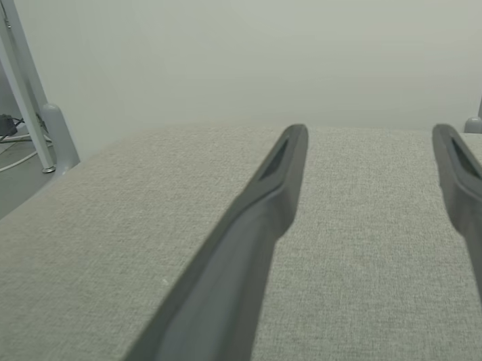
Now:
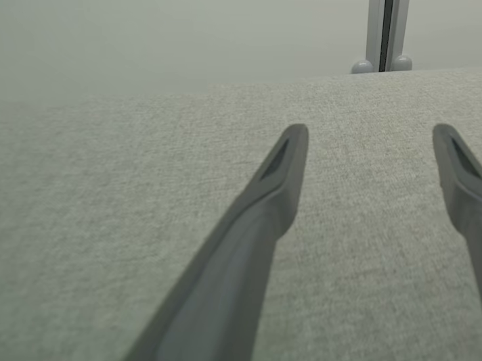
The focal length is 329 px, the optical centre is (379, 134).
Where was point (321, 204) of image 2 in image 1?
hidden
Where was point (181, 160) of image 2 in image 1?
[403, 171]
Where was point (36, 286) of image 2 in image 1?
[371, 207]
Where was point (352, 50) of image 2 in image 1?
[465, 109]
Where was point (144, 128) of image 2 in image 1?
[380, 153]
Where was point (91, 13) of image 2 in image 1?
[304, 70]
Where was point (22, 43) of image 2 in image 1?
[261, 83]
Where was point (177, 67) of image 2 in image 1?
[345, 108]
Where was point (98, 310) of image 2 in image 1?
[396, 217]
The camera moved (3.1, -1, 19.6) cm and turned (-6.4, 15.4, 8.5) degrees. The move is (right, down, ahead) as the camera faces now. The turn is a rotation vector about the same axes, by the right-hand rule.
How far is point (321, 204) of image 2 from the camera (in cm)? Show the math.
In image 1: hidden, so can't triangulate
Estimated depth ≈ 14.0 cm
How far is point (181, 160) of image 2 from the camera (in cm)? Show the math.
In image 1: (403, 171)
Lens distortion: small
Without the rotation = (403, 171) rotated by (6.4, -15.4, -8.5) degrees = (317, 137)
Disparity in x = 317 − 181 = 136 px
Pixels from centre = 317 − 379 = -62 px
Depth = (focal length × move right − pixels from centre × move ahead) ÷ disparity = (329 × 3.1 − (-62) × 19.6) ÷ 136 = (1019.9 − (-1215.2)) ÷ 136 = 2235.1 ÷ 136 = 16.4 cm
